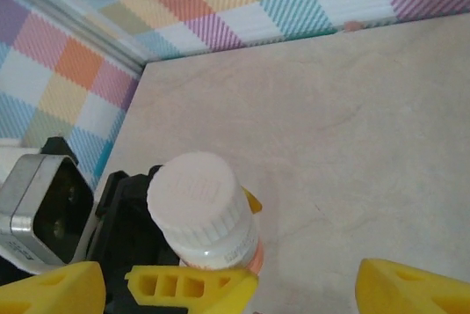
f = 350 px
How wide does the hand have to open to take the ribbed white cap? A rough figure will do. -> 4 cm
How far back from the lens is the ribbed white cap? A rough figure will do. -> 15 cm
